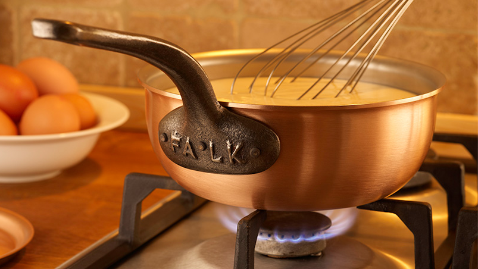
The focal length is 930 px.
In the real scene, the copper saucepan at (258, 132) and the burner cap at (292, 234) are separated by 11.1 centimetres, point to point.
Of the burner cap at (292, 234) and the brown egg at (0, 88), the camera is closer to the burner cap.
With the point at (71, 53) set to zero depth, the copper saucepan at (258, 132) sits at -45.6 centimetres.
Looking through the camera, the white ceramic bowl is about 74.3 centimetres away.
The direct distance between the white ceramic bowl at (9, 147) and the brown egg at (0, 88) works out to 6.3 centimetres.
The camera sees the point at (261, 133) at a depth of 53.2 centimetres.
